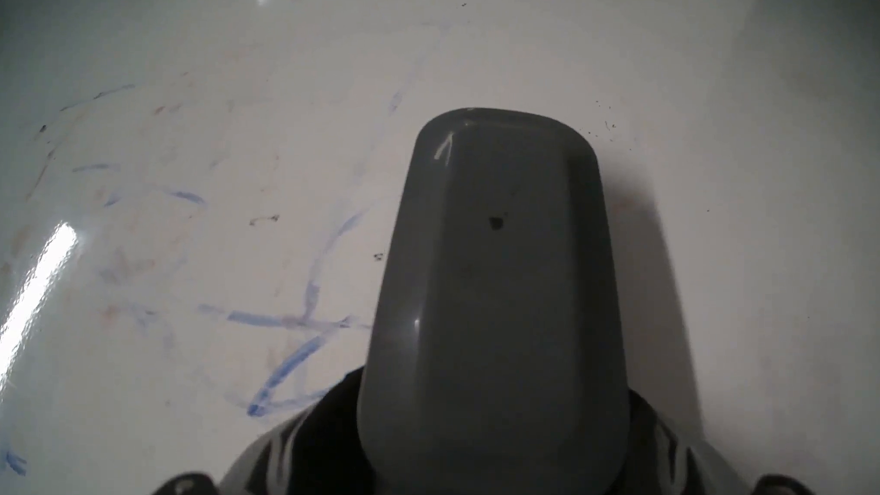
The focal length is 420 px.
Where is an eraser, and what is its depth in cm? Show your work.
Location: (492, 310)
Opposite edges: (379, 295), (620, 325)
Apparent span = sqrt((620 - 379)^2 + (325 - 295)^2) = 243 px
Physical span: about 6.0 cm
Depth = focal length * physical span / apparent span = 420 * 6.0 / 243 = 10.4 cm
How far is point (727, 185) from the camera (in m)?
0.169
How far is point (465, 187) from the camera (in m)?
0.114
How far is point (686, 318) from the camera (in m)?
0.133
